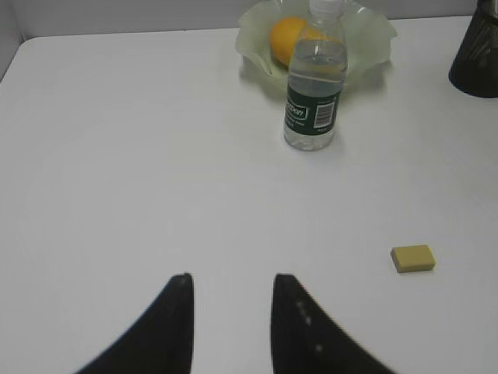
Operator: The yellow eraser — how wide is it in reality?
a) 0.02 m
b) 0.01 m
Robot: a) 0.02 m
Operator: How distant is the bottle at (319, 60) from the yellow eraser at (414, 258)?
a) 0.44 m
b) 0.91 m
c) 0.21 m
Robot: c) 0.21 m
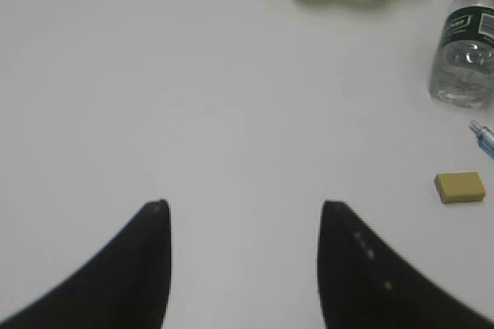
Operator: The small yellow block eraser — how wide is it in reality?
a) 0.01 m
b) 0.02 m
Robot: b) 0.02 m
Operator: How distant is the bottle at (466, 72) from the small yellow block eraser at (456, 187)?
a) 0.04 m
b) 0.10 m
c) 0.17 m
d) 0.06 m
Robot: b) 0.10 m
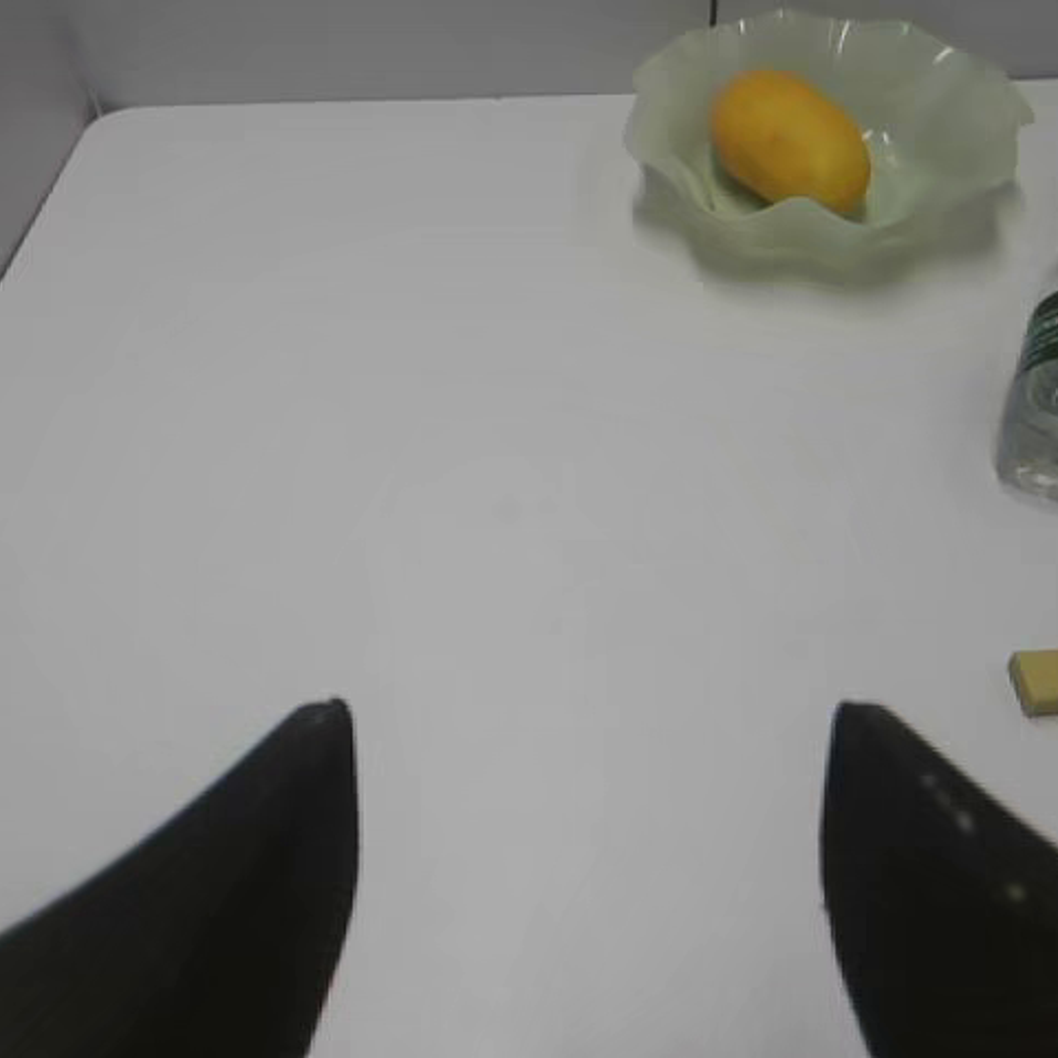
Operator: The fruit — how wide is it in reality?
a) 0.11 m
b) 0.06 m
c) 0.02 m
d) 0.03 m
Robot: b) 0.06 m
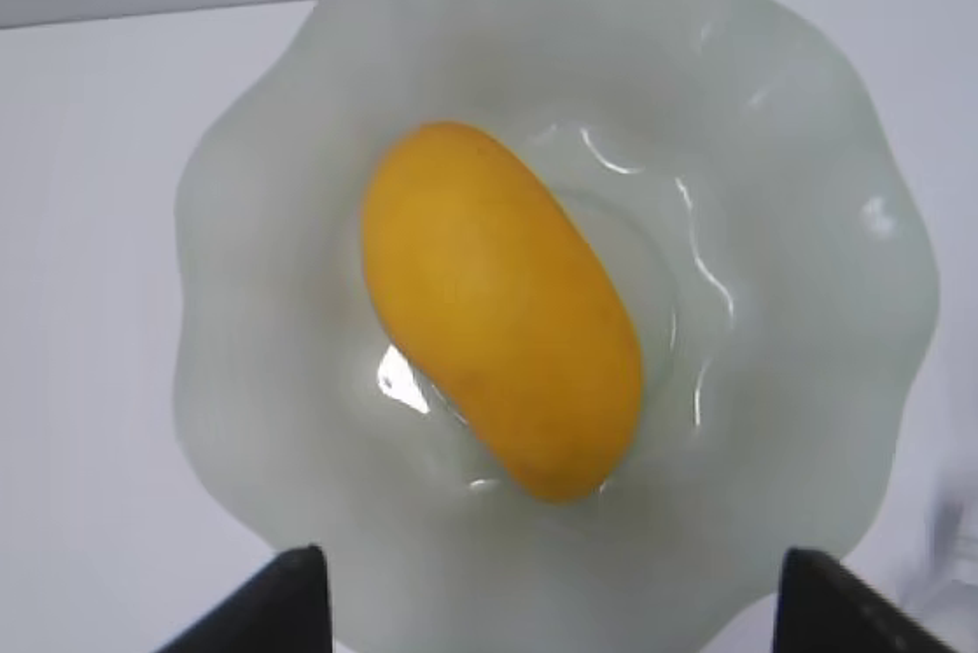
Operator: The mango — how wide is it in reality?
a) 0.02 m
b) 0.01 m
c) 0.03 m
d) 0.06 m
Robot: d) 0.06 m
